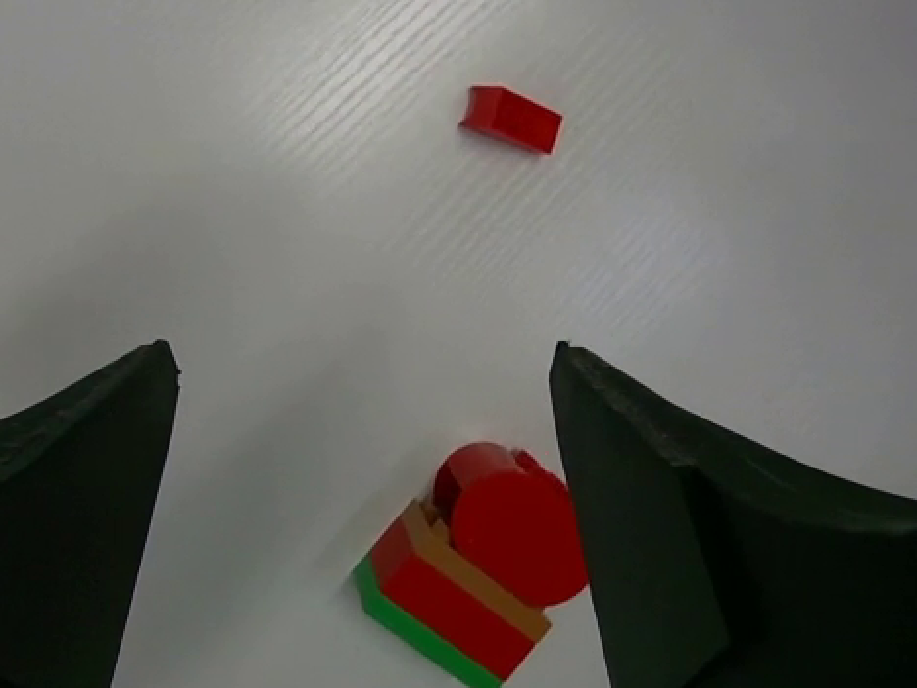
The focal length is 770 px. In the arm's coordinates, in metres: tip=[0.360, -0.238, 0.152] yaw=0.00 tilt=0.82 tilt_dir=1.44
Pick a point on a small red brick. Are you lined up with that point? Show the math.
Small red brick: pixel (512, 116)
Going straight down, the gripper lands at: (321, 294)
Error right in the image ≈ 0.069 m
Error up in the image ≈ 0.066 m
Image right, in the arm's axes = (cos(yaw), sin(yaw)) = (cos(0.00), sin(0.00)) = (1.000, 0.000)
Image up, in the arm's axes = (-sin(yaw), cos(yaw)) = (0.000, 1.000)
Move = error right · image right + error up · image up = 0.069 · (1.000, 0.000) + 0.066 · (0.000, 1.000) = (0.069, 0.066) m
Target = tip + move = (0.360, -0.238) + (0.069, 0.066) = (0.429, -0.172) m
Distance to move = √(0.069² + 0.066²) = 0.095 m
Lined up (within 0.02 m)? 0.095 ≥ 0.02, so no
